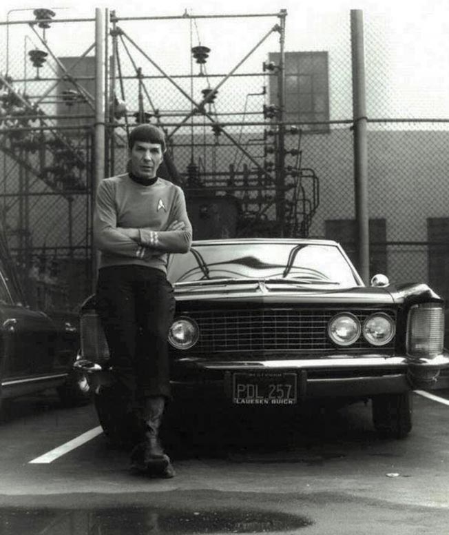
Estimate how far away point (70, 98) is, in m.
13.50
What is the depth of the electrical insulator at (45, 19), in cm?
1154.7
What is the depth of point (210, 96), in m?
11.36
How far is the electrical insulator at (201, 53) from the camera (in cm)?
1199.2
